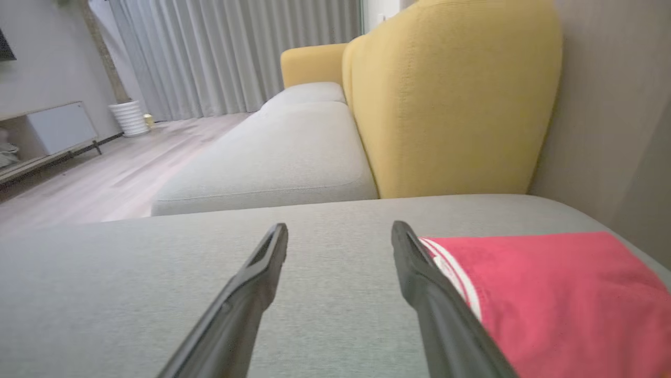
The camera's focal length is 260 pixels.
Query: I want to know how far point [308, 76] is from the camera. Answer in feet. Roughly is fine.
Result: 9 ft
Query: Does point [505, 282] lie farther from the camera than point [97, 67]? Yes or no?
Result: No
Query: Find the distance between point [162, 137] and the camera. Answer in feet. Roughly is fine.
Result: 9 ft
Query: Point [338, 87] farther than point [244, 230] by (feet)? Roughly is fine.
Result: 6 ft
Query: Under 0.7 ft from the camera, point [429, 117]? Yes or no?
Result: No
